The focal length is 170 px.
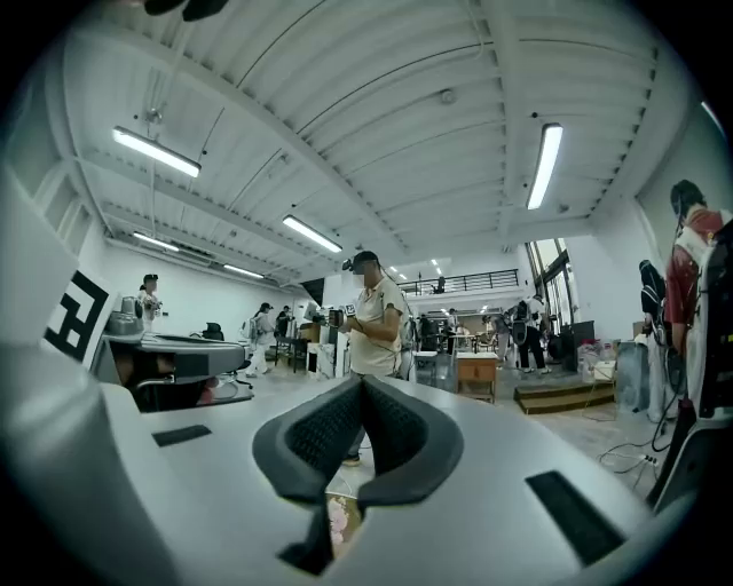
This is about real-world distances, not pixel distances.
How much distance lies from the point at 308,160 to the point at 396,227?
1.798 m

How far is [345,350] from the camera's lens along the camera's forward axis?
3.544 metres

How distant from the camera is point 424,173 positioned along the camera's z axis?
172.8cm

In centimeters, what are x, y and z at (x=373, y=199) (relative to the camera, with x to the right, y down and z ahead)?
(12.6, -119.8, 221.5)

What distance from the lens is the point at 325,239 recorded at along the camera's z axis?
268.5cm

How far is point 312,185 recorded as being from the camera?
1.963m

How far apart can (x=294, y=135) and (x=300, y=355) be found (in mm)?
4517

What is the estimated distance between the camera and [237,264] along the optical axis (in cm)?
404.7

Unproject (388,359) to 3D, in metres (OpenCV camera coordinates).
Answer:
(0.158, 0.479, 1.077)

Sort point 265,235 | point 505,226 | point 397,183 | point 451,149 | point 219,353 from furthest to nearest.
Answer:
point 265,235
point 505,226
point 397,183
point 451,149
point 219,353

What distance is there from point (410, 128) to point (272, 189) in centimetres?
181.1

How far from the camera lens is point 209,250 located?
3.148 meters

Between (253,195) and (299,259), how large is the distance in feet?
7.434

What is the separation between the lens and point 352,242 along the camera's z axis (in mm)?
3389

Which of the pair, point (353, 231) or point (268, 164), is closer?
point (268, 164)

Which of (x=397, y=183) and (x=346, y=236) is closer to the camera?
(x=397, y=183)

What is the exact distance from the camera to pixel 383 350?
1080 mm

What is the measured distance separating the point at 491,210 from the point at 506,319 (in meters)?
3.274

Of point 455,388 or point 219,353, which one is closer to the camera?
point 219,353

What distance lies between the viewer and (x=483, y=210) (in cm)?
214.6

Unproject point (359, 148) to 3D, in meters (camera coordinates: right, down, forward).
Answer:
(-0.057, -1.400, 1.464)

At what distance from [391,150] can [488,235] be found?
2387mm

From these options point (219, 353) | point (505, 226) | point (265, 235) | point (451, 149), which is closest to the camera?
point (219, 353)
